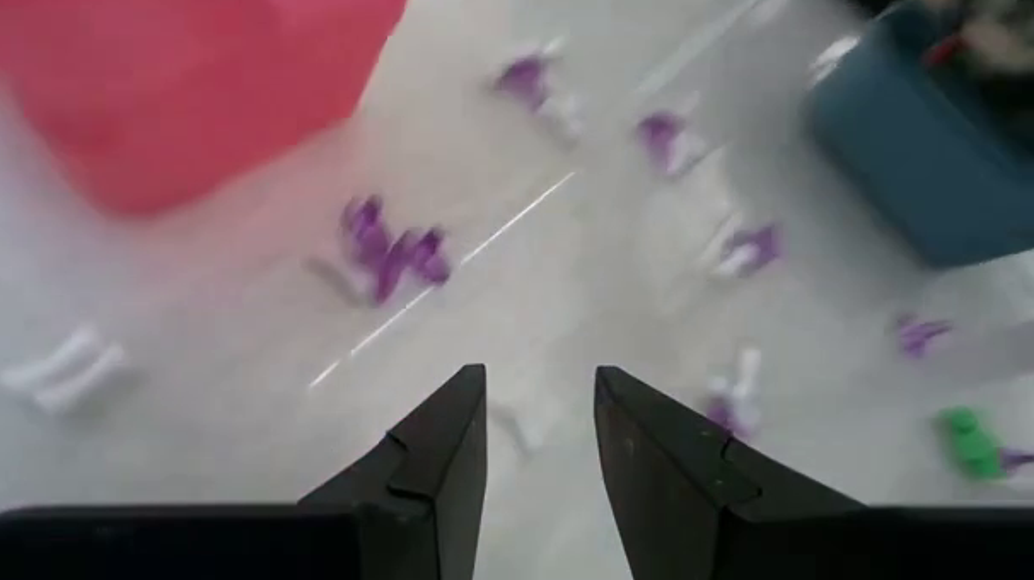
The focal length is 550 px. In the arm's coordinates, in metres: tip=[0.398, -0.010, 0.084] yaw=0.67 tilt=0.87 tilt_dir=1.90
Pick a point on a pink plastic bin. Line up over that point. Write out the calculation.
Pink plastic bin: pixel (174, 77)
Going straight down, the gripper lands at: (425, 460)
Error right in the image ~ -0.087 m
Error up in the image ~ 0.078 m
Image right, in the arm's axes = (cos(yaw), sin(yaw)) = (cos(0.67), sin(0.67)) = (0.784, 0.621)
Image up, in the arm's axes = (-sin(yaw), cos(yaw)) = (-0.621, 0.784)
Move = error right * image right + error up * image up = -0.087 * (0.784, 0.621) + 0.078 * (-0.621, 0.784) = (-0.117, 0.007) m
Target = tip + move = (0.398, -0.010) + (-0.117, 0.007) = (0.281, -0.003) m
Length of the move = sqrt((-0.117)**2 + 0.007**2) = 0.117 m
Lined up before the move (within 0.02 m)? 0.117 >= 0.02, so no
